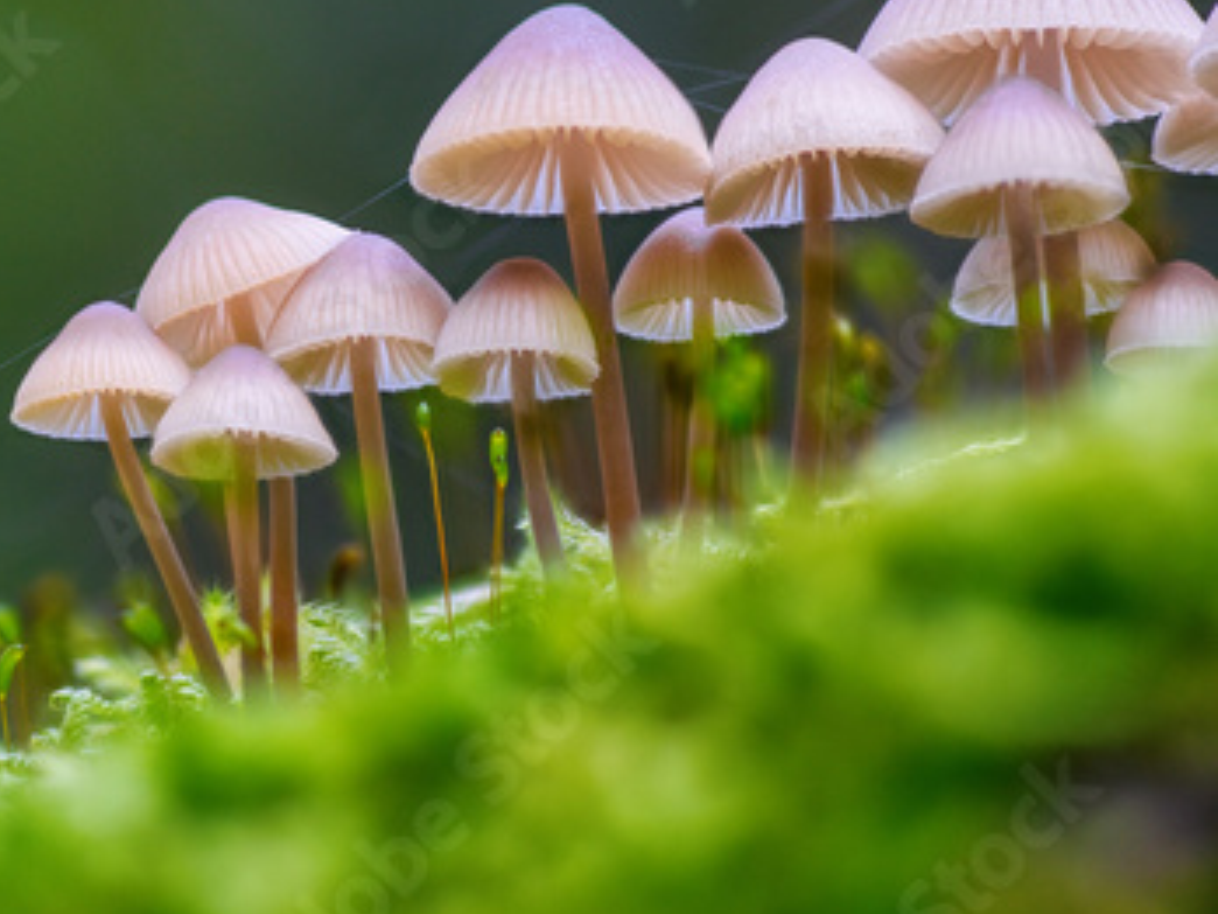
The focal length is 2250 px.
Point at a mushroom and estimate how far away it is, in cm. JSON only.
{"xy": [572, 169], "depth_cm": 16.7}
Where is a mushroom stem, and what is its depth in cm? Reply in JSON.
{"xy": [607, 351], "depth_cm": 15.9}
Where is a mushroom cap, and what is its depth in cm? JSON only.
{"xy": [1037, 12], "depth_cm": 14.9}
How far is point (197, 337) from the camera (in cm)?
20.1
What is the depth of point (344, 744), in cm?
8.1
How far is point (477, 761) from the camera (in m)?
0.080
